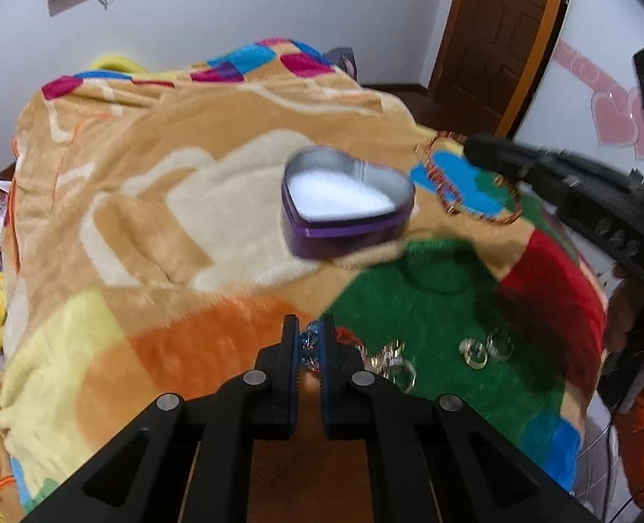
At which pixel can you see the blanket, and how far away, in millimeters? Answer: x=149, y=242, 179 mm
